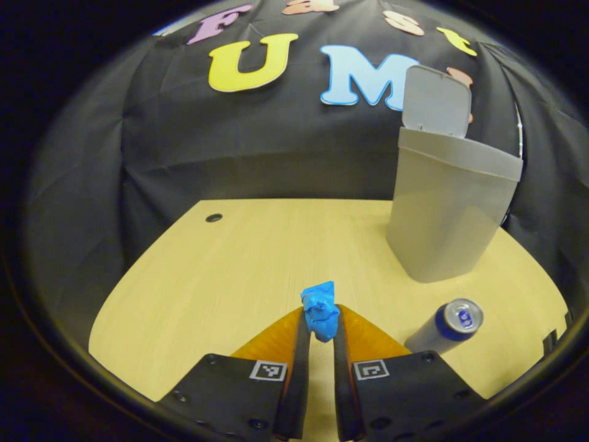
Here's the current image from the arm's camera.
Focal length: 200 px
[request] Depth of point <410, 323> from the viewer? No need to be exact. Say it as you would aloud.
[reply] twenty-two centimetres
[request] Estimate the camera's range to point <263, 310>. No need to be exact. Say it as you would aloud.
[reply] twenty-eight centimetres
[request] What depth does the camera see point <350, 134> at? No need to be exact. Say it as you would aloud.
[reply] fifty-seven centimetres
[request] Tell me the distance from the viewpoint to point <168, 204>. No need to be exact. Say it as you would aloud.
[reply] seventy-five centimetres
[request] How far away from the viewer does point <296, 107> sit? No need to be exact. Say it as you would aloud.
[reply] fifty-four centimetres
